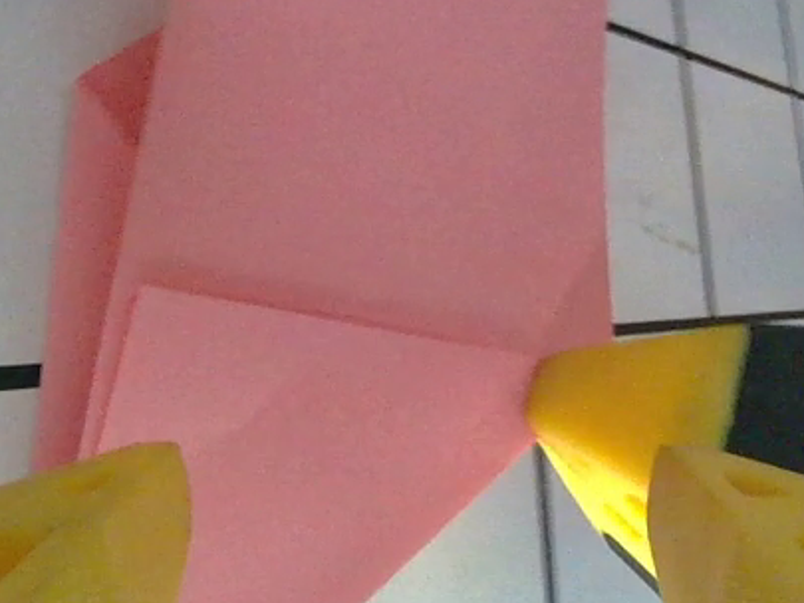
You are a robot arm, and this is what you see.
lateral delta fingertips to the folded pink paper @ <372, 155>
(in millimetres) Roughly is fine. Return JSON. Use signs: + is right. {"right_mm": -9}
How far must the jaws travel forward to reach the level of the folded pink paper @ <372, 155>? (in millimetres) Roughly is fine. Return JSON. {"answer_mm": 91}
